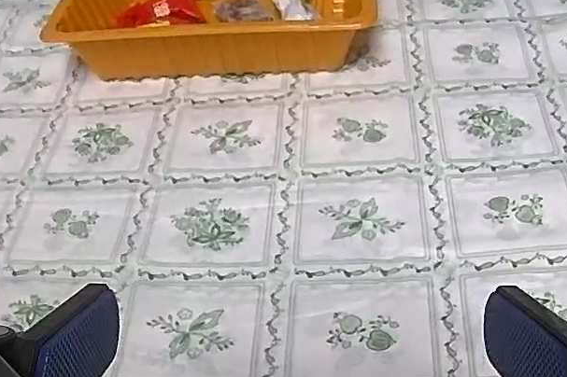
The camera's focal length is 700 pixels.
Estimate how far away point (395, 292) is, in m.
0.405
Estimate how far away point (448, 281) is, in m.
0.406
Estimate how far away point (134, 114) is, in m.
0.561
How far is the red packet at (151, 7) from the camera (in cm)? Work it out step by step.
Physical span: about 6.9 cm
Endpoints: (125, 9), (197, 5)
Span in pixels = sqrt((197 - 125)^2 + (9 - 5)^2) = 72 px
Depth = focal length * physical span / span in pixels = 700 * 6.9 / 72 = 67.1 cm
